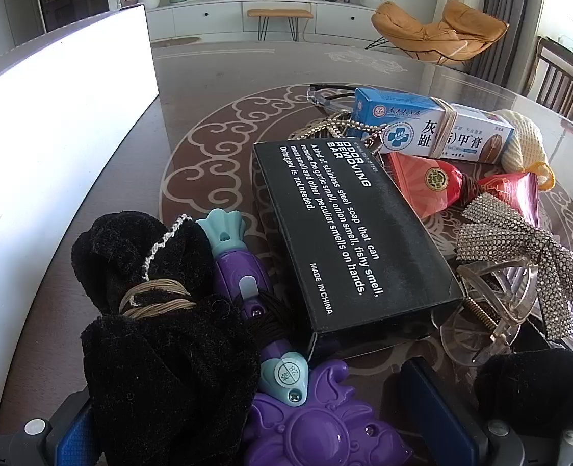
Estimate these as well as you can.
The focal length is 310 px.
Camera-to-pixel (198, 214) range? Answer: It's roughly 6.4 inches from the lens.
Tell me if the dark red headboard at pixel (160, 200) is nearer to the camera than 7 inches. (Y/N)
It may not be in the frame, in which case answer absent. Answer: absent
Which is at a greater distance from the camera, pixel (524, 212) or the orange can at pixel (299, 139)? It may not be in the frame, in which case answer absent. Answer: absent
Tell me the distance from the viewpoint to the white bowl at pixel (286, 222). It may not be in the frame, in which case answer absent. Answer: absent
